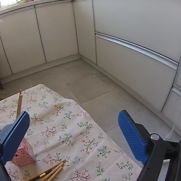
What distance separates the spot at <30, 0> from the camera?
1038 mm
What distance separates the loose chopsticks @ <44, 177> from the camera?
258 mm
What distance separates the holder @ <23, 154> from the camera?
259 mm
What distance separates the spot at <78, 143> from the camera?
362 mm
What distance separates the spot at <17, 11> from the camera?
784 mm
What distance separates the spot at <57, 55> from the camera?
1275 mm
What is the distance between the loose chopsticks @ <44, 177> and the holder @ <23, 154>, measured point to point?
92 mm
Of the spot at <13, 47> and the spot at <23, 63>, which one is farther from the camera?
the spot at <23, 63>
